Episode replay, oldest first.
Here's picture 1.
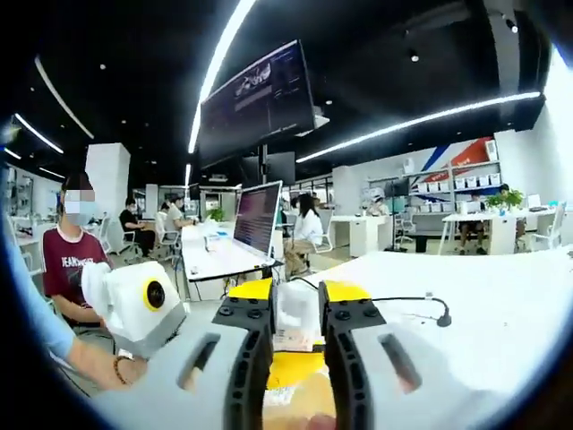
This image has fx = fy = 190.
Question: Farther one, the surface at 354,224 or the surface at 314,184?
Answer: the surface at 314,184

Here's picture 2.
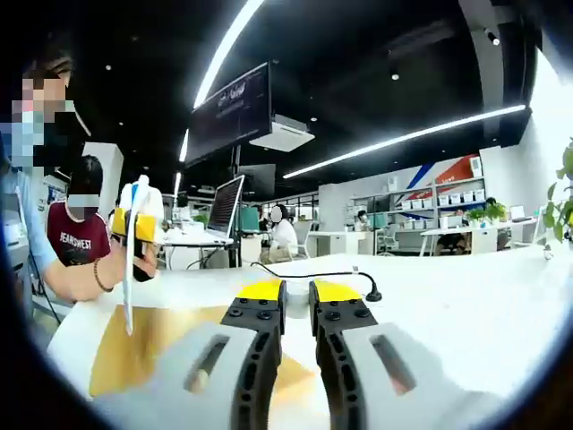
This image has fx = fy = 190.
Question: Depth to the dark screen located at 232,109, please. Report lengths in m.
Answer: 0.74 m

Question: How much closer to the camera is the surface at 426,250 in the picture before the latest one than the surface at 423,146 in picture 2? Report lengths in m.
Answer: 0.68 m

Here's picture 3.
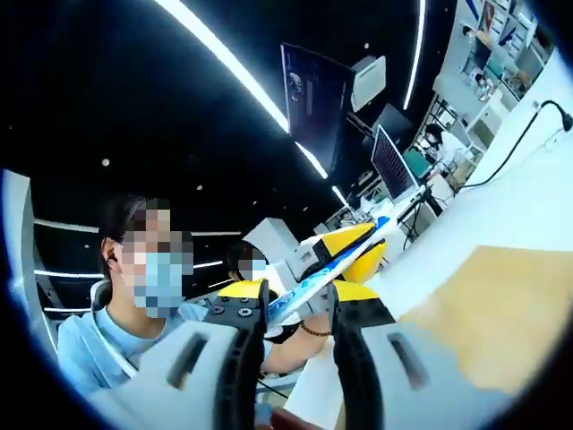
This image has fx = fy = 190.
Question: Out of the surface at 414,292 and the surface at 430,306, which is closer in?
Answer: the surface at 430,306

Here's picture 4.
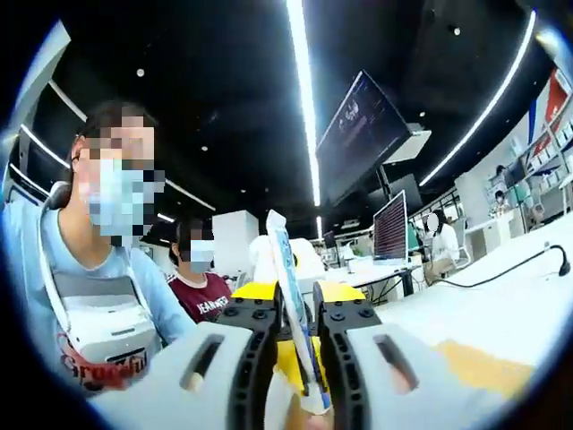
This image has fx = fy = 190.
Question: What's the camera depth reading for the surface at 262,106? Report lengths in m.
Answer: 2.39 m

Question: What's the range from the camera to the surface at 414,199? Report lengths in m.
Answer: 1.79 m

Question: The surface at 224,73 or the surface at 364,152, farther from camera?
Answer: the surface at 224,73

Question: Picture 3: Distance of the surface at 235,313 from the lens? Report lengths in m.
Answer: 0.07 m

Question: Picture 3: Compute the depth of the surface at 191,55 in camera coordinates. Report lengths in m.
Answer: 1.33 m

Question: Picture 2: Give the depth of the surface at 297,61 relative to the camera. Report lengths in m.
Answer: 2.02 m

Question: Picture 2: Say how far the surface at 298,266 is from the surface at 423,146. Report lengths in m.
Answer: 4.63 m

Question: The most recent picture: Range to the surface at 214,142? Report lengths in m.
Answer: 2.91 m

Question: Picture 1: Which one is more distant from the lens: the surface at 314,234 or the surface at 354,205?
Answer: the surface at 354,205

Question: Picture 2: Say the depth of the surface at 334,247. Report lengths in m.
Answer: 3.45 m

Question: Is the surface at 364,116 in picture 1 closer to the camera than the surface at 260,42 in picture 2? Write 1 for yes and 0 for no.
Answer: 0

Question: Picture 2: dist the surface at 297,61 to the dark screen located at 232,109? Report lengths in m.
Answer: 1.94 m

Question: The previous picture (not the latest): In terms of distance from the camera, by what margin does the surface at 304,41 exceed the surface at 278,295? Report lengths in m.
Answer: 1.66 m

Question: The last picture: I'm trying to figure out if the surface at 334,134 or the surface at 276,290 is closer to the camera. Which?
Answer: the surface at 276,290

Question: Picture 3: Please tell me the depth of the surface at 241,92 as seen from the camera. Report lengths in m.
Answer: 2.12 m

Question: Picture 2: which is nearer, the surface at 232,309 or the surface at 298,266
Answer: the surface at 232,309

